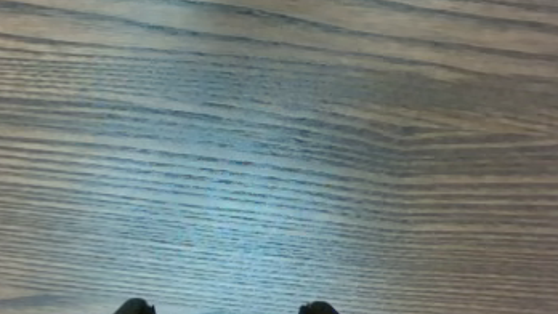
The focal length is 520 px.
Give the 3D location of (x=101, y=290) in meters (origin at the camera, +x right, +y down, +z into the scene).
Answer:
(-0.075, 0.056, 0.215)

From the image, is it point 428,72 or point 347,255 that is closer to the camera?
point 428,72

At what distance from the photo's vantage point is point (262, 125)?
180 millimetres

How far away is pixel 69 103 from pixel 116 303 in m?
0.092

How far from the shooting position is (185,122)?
0.589 feet

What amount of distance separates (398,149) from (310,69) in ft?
0.140

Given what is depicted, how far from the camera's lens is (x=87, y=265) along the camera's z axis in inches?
8.20

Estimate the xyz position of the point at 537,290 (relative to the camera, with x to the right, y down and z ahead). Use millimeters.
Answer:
(100, 52, 215)

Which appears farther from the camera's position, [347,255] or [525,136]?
[347,255]

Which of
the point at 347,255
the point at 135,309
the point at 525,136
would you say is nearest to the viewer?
the point at 135,309

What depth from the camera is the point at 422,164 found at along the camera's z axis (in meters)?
0.188

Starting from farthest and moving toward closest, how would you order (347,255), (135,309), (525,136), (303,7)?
(347,255) → (525,136) → (303,7) → (135,309)

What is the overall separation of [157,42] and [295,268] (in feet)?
0.338

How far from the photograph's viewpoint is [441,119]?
18.0 cm

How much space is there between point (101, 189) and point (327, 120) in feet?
0.288

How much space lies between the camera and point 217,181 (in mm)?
191

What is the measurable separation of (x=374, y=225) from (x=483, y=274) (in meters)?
0.049

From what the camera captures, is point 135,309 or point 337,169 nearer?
point 135,309

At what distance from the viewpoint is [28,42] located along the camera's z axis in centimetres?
16.5

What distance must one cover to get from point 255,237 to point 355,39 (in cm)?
8.4

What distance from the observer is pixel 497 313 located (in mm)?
221

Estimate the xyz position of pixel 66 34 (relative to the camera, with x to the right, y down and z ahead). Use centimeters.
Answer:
(-7.0, -4.0, 16.4)

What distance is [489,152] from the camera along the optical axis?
18.7 centimetres
